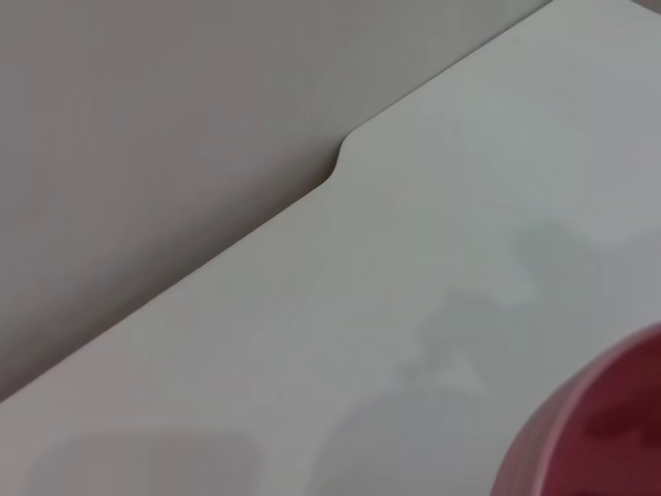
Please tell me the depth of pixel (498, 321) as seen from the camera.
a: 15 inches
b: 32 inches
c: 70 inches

a

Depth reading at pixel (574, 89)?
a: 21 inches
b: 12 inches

a

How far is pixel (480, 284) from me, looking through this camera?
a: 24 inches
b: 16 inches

b

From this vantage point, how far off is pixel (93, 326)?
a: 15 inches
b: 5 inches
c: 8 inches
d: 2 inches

a

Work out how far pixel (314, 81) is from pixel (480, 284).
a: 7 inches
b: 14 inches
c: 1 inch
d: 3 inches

a

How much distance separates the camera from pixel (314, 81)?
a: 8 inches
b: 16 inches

b

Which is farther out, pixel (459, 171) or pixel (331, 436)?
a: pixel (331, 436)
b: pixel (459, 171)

b

